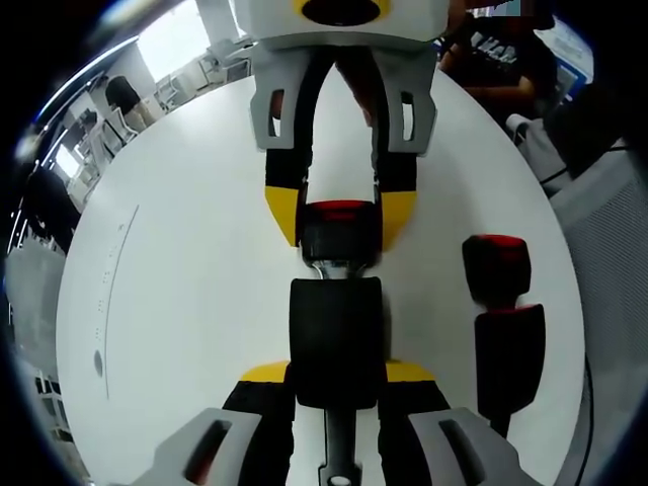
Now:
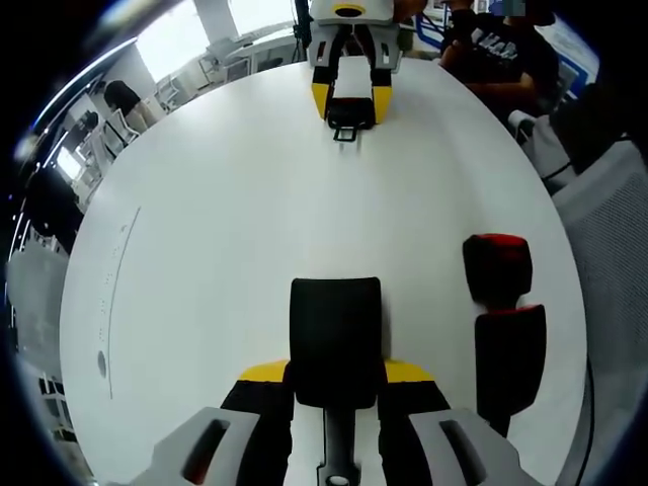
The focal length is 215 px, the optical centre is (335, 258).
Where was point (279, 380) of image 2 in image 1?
[281, 380]
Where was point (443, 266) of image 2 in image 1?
[443, 267]
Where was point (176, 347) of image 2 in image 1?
[174, 348]
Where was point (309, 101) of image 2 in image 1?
hidden
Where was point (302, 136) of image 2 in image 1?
hidden
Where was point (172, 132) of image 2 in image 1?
[171, 132]
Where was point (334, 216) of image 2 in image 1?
hidden
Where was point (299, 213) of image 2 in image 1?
hidden
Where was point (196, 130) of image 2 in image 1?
[196, 130]
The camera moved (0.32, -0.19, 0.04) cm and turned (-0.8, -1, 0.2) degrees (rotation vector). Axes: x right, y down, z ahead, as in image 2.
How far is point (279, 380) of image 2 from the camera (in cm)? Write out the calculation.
Match in image 1: (281, 380)
Lens distortion: too large to triangulate
Depth: about 8.1 cm
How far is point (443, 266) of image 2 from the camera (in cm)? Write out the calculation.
Match in image 1: (443, 267)
Lens distortion: too large to triangulate
Depth: about 14.5 cm
